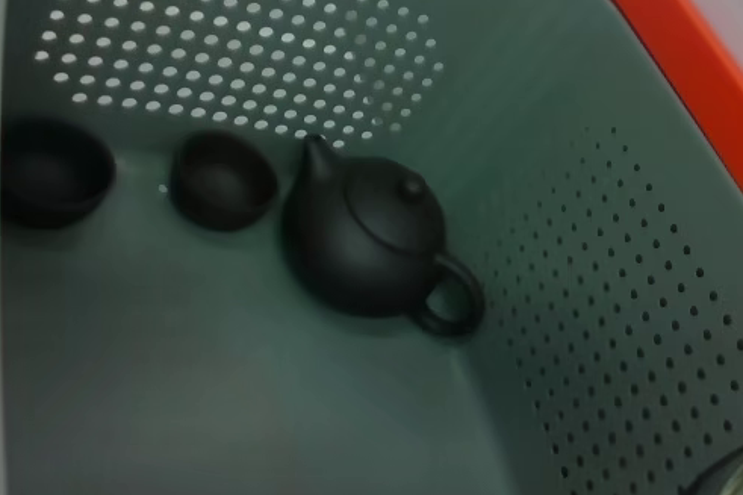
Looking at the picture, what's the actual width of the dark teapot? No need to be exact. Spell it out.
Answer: nine centimetres
